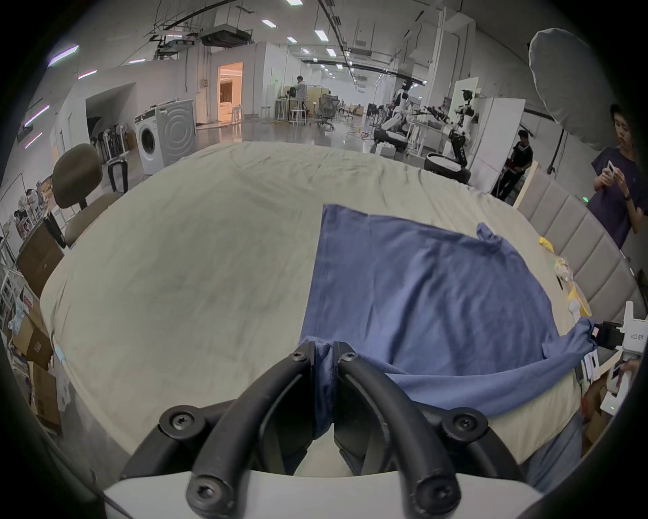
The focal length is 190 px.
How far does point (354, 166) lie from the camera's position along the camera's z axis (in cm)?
67.1

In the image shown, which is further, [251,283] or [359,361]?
[251,283]

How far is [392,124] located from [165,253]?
4203mm

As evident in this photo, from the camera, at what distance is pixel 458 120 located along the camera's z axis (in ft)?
5.724

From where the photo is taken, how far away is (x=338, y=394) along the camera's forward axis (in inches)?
3.16

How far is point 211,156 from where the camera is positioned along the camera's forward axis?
2.217 feet

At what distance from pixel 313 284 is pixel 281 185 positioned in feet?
1.079

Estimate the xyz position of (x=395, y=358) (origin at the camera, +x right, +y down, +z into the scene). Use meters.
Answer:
(0.086, 0.119, 0.203)

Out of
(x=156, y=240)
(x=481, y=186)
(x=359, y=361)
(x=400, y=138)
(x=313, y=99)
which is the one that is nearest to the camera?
(x=359, y=361)

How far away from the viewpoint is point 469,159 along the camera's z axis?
99.68 inches

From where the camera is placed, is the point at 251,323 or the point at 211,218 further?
the point at 211,218

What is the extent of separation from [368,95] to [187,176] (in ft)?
21.926

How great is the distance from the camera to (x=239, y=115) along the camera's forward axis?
4.532 meters

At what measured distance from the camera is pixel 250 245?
1.025 ft

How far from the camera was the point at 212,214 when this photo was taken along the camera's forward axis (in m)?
0.364

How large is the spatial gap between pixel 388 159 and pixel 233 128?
5.194m

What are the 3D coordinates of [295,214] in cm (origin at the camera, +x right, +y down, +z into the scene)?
(-6.0, -9.4, 38.9)

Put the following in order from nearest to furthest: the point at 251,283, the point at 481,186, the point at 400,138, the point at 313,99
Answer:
the point at 251,283, the point at 481,186, the point at 400,138, the point at 313,99

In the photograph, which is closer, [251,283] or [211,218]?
[251,283]

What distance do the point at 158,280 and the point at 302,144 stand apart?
2.916ft

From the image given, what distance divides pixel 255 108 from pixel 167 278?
715.0 cm

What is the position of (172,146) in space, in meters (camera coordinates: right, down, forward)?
(-1.731, -1.297, 1.480)

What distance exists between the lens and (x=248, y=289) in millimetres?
252
